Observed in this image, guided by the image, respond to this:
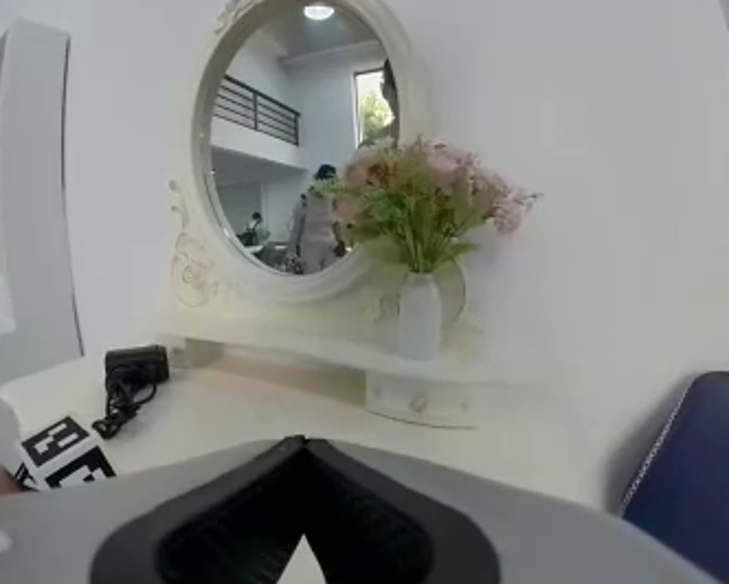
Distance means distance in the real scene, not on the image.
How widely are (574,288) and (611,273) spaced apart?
0.220 feet

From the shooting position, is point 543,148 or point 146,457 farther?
point 543,148

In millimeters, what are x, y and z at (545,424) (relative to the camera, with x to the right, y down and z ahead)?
(275, 196, 468)

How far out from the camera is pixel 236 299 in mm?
678

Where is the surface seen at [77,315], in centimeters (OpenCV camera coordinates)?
(-110.7, 10.0, 101.0)

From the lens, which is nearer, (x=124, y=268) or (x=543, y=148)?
(x=543, y=148)

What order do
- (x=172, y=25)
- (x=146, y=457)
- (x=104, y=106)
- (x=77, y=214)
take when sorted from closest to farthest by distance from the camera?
1. (x=146, y=457)
2. (x=172, y=25)
3. (x=104, y=106)
4. (x=77, y=214)

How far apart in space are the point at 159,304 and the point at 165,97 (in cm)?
55.8

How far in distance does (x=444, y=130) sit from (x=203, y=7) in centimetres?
66.0

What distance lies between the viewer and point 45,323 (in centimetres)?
88.7

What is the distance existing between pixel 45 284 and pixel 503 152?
4.719 feet

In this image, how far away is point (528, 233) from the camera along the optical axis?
506 millimetres

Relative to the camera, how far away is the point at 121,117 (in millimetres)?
742

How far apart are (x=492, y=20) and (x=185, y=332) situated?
0.792 m

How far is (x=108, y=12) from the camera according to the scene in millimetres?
696

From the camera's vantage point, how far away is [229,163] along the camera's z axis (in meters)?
0.663

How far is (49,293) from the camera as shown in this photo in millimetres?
898

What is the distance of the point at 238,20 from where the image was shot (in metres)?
0.538

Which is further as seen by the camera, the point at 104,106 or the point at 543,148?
the point at 104,106

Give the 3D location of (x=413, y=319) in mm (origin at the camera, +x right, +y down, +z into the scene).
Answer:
(71, 39, 481)

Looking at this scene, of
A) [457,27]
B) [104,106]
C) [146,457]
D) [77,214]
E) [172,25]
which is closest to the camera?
[146,457]

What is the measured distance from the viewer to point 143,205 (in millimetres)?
765

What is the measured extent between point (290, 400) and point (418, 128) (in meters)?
0.494
